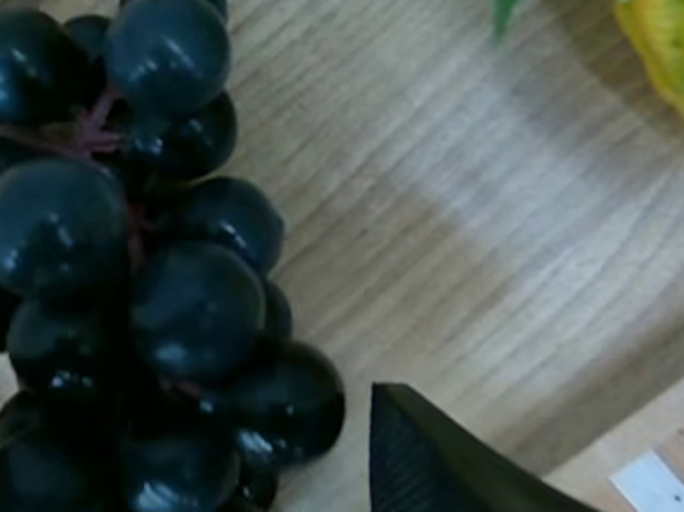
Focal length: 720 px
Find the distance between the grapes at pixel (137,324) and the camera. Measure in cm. 10.1 centimeters.
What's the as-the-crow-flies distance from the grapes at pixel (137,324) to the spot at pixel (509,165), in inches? 3.6 inches.
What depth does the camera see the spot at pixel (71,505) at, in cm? 10.4 centimeters.
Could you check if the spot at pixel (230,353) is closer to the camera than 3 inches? No.
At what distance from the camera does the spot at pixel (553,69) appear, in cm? 15.3 centimeters.
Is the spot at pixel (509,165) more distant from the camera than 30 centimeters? No.
